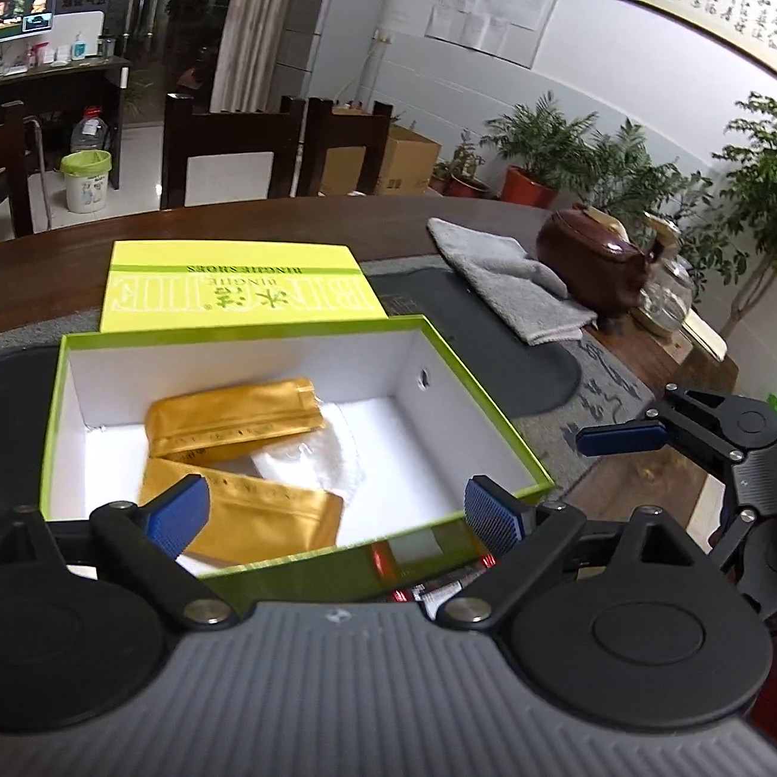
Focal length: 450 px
What is the real-world size of the gold foil pouch seen at [221, 424] at its longest (cm)? Number only.
12.5

